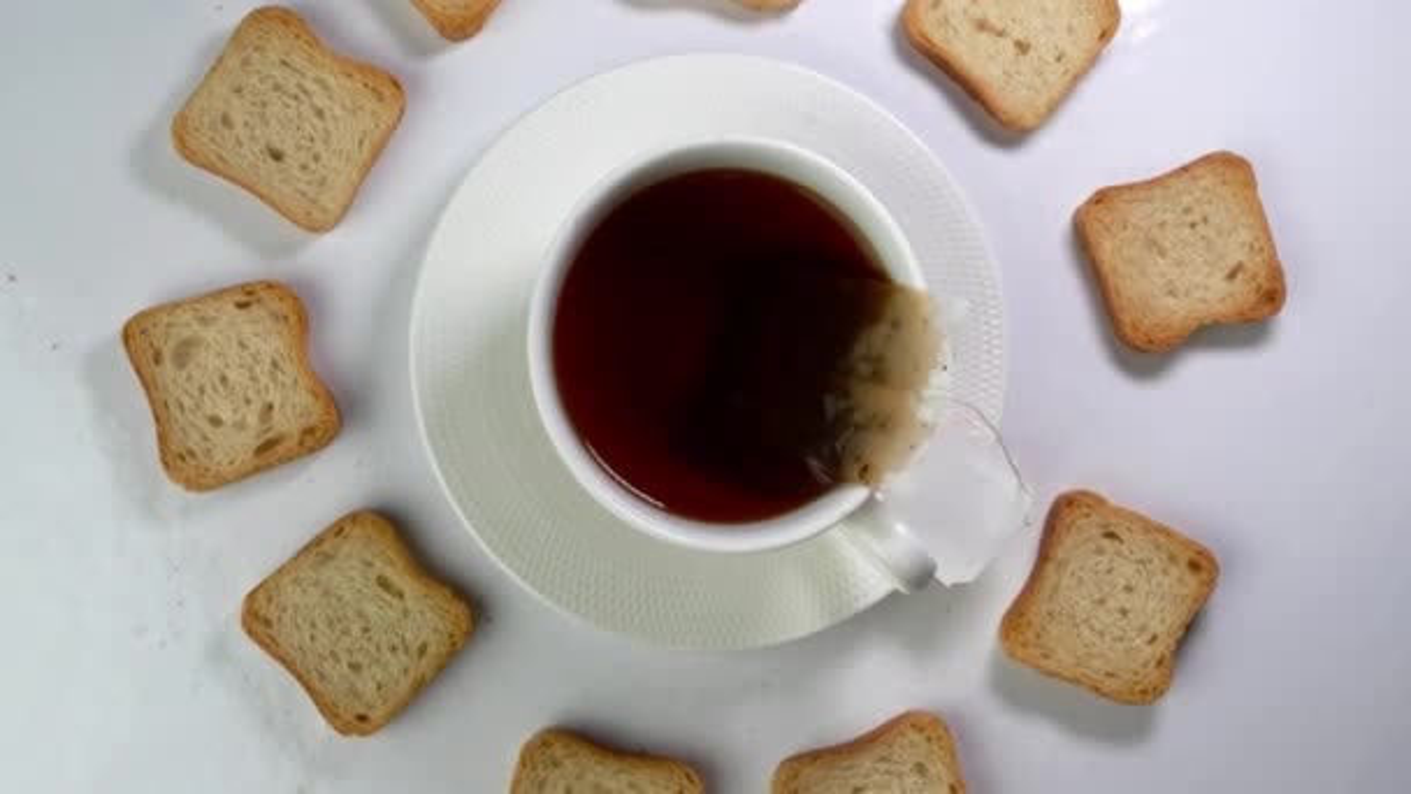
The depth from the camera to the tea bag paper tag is 464 mm.
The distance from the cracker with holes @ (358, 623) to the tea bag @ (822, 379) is 149 mm.
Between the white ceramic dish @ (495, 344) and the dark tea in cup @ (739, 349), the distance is 61 mm.
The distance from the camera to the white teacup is 460 mm.
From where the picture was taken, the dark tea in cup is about 498 mm away.
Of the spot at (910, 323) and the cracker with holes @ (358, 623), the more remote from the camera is the cracker with holes @ (358, 623).
